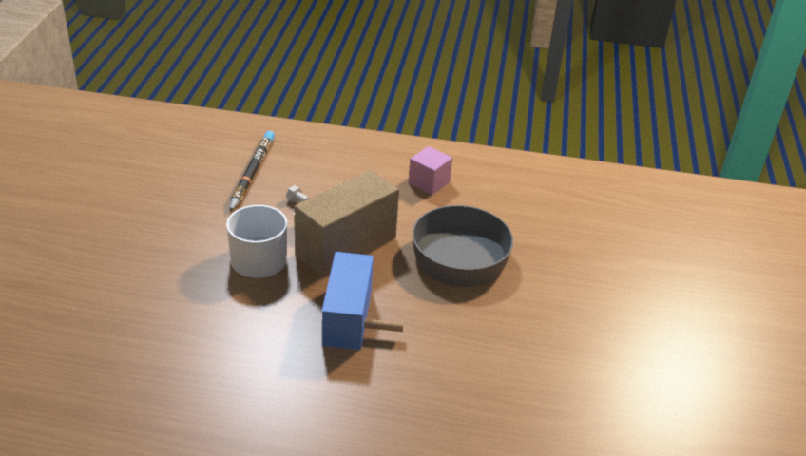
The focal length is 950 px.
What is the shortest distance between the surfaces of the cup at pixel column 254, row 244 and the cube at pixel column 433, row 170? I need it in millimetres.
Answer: 175
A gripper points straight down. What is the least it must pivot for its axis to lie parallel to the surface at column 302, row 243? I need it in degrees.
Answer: 0
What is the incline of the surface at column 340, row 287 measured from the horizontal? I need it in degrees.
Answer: 0
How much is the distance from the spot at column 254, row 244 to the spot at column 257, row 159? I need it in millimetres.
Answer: 190
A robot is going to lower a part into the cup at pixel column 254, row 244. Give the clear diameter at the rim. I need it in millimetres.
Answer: 54
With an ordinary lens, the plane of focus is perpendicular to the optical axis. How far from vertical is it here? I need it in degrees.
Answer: 39
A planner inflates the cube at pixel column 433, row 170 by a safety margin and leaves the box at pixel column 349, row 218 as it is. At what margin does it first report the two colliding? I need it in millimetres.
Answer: 77
